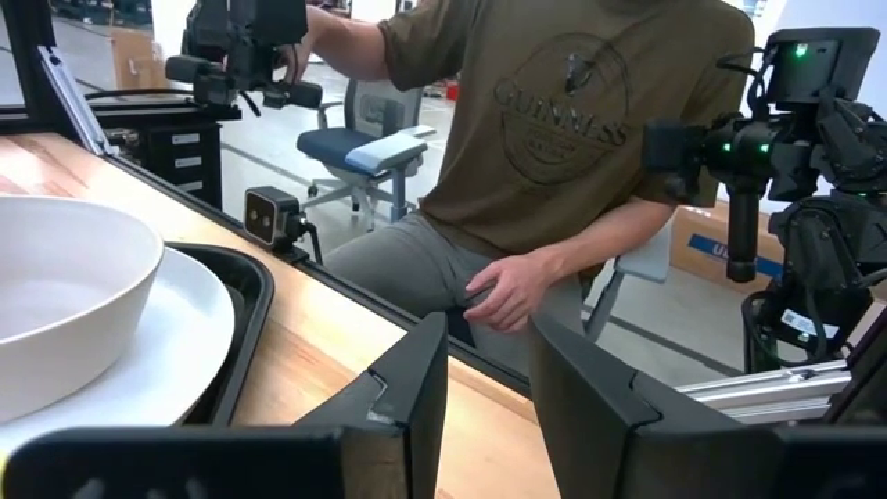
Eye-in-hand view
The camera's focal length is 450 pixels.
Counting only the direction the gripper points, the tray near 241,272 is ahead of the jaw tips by twenty-four centimetres.
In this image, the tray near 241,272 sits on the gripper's left.
